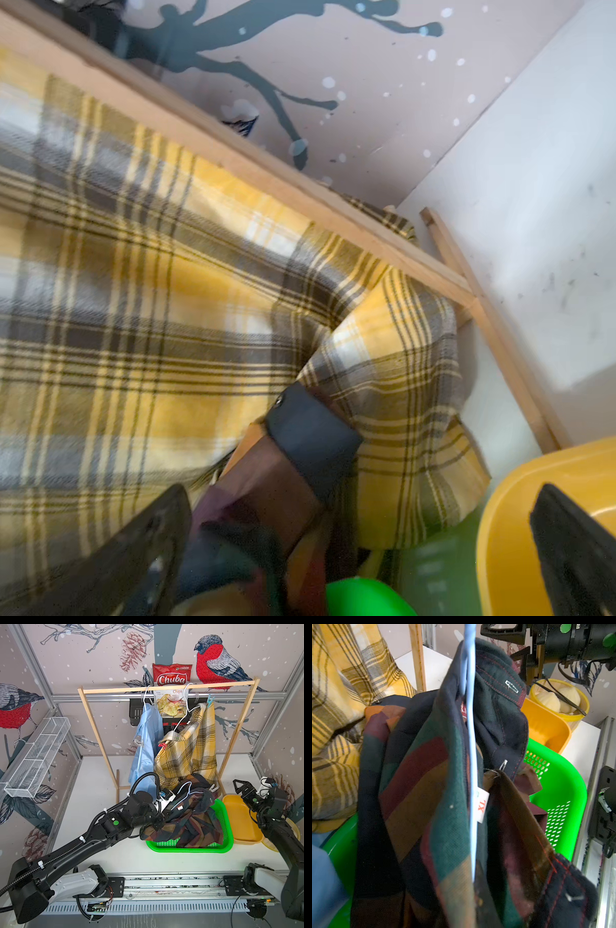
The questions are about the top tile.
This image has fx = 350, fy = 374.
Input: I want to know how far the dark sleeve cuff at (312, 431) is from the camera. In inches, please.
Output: 10.6
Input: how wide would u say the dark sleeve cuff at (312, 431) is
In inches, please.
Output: 1.9
